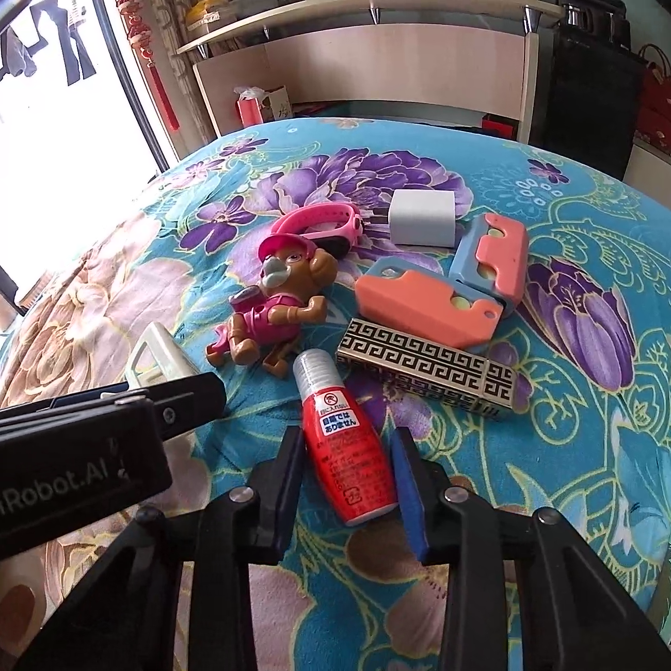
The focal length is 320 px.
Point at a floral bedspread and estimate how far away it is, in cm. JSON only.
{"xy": [578, 248], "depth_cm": 17.5}
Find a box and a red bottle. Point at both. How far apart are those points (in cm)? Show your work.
Box: pixel (429, 372), depth ≈ 12.7 cm
Red bottle: pixel (346, 444), depth ≈ 11.0 cm
Offset in the image plane ≈ 4.2 cm
Depth offset = 12.7 - 11.0 = 1.7 cm
Total distance = √(offset in the image plane² + depth offset²) = √(4.2² + 1.7²) = 4.5 cm
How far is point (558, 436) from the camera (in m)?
0.115
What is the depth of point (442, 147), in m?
0.268
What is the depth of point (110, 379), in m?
0.166
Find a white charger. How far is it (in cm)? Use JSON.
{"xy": [424, 217], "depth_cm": 17.8}
